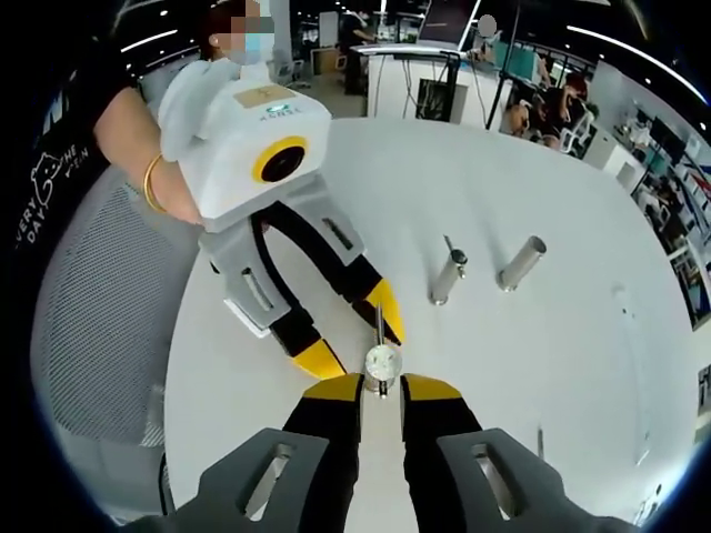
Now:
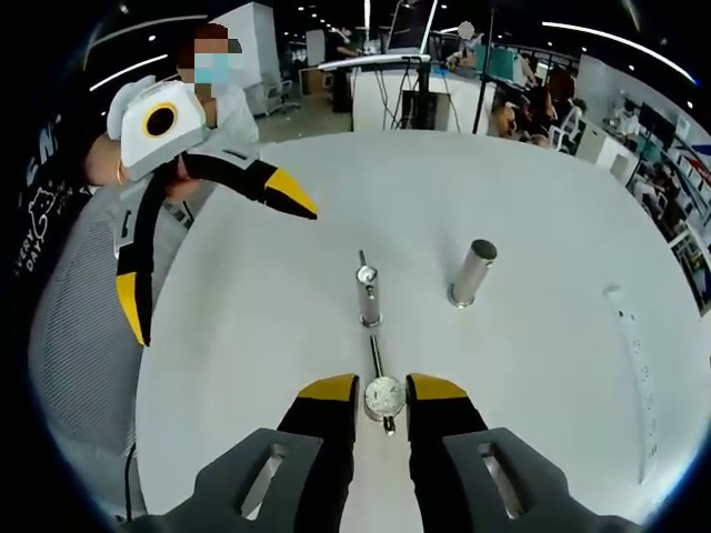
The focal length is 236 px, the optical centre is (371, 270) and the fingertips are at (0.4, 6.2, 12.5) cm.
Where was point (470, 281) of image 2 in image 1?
[522, 269]
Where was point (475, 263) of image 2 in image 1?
[529, 255]
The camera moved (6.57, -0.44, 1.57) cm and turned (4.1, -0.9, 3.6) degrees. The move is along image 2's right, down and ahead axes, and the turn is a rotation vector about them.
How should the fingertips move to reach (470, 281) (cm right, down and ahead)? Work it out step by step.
In image 1: (522, 269)
Lens distortion: too large to triangulate
Estimated depth ~ 16.7 cm
Right of the camera ~ 7.5 cm
Down from the camera ~ 0.8 cm
Offset = (right, down, depth) - fingertips = (7.5, 0.8, 16.7) - (0.4, 6.2, 12.5) = (7.1, -5.4, 4.2) cm
Between the fingers? no
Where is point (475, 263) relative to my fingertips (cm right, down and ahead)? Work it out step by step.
In image 1: (529, 255)
Lens distortion: too large to triangulate
Estimated depth ~ 15.3 cm
Right of the camera ~ 7.2 cm
Down from the camera ~ -0.5 cm
Offset = (right, down, depth) - fingertips = (7.2, -0.5, 15.3) - (0.4, 6.2, 12.5) = (6.8, -6.7, 2.8) cm
Between the fingers? no
